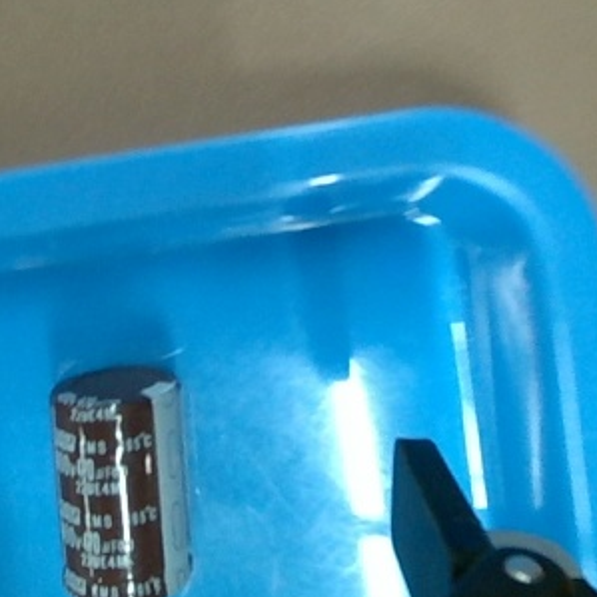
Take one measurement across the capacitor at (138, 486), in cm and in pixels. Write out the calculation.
True size ≈ 2.8 cm
Edge pixels: (58, 492), (186, 483)
Size in pixels = √((186 − 58)² + (492 − 483)²) = 128 px
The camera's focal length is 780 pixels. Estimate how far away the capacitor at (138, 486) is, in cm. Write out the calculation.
Depth = focal length × true size ÷ size in pixels = 780 × 2.8 ÷ 128 = 17.1 cm
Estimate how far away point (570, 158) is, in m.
0.186
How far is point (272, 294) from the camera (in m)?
0.188
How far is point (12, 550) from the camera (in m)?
0.194
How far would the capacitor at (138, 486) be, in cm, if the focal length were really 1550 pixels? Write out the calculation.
Depth = focal length × true size ÷ size in pixels = 1550 × 2.8 ÷ 128 = 33.9 cm
